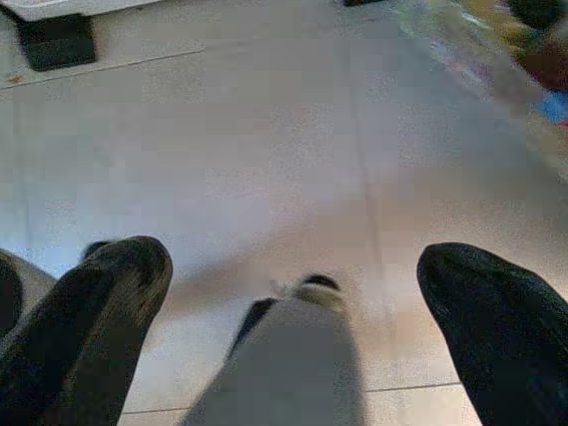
What depth does the camera see the spot at pixel <258, 73> at in centimetres? Reply in plain English. -> I'd estimate 63.6 centimeters.
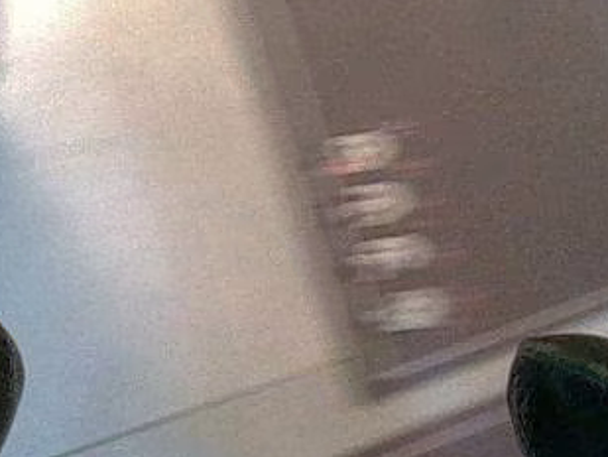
What depth does the camera see the spot at pixel <85, 67> at in centimetres? Reply in plain English. -> I'd estimate 62.2 centimeters.
